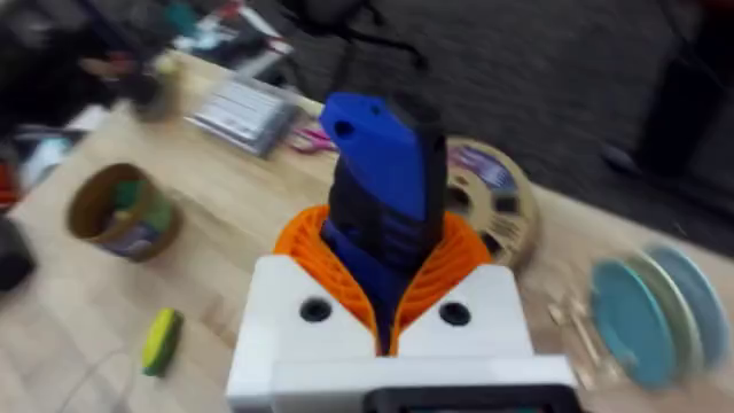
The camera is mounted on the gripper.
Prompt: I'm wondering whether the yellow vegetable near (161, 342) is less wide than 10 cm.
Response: yes

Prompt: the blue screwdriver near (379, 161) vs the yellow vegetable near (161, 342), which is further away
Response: the yellow vegetable

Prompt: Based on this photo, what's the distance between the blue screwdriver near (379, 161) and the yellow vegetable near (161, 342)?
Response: ~551 mm

